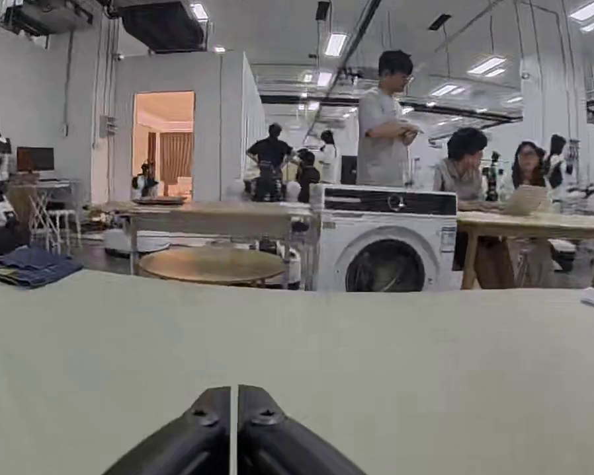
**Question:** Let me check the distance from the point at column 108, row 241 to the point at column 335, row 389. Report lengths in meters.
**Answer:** The vector from the point at column 108, row 241 to the point at column 335, row 389 has a length of 3.651 meters.

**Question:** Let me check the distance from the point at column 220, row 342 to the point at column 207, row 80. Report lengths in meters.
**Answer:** The vector from the point at column 220, row 342 to the point at column 207, row 80 has a length of 6.267 meters.

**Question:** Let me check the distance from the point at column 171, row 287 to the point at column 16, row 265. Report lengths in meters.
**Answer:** The vector from the point at column 171, row 287 to the point at column 16, row 265 has a length of 0.442 meters.

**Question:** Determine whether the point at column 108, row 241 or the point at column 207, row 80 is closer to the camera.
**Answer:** Of the point at column 207, row 80 and the point at column 108, row 241, the one nearer the lens is the point at column 108, row 241.

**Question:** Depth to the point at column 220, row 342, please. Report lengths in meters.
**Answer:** The z-distance from the camera to the point at column 220, row 342 is 0.650 meters.

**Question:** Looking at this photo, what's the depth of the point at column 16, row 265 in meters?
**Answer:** From where the picture was taken, the point at column 16, row 265 is about 0.820 meters away.

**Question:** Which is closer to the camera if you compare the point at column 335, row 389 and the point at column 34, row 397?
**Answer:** Of the point at column 335, row 389 and the point at column 34, row 397, nearest the camera position is the point at column 34, row 397.

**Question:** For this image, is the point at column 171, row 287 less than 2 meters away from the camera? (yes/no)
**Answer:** Yes.

